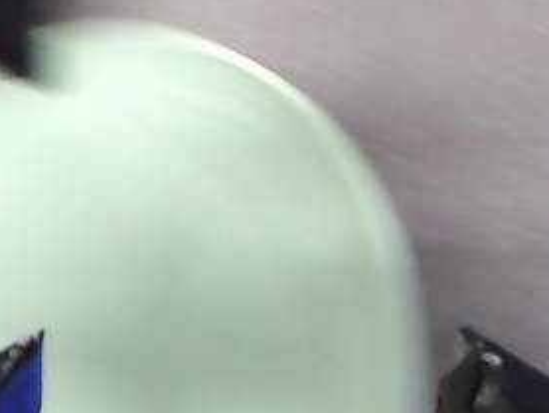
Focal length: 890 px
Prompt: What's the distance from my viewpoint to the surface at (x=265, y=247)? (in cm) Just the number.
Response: 30.9

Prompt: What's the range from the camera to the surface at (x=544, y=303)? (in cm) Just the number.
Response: 28.4

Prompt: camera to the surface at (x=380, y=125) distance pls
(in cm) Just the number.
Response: 30.9

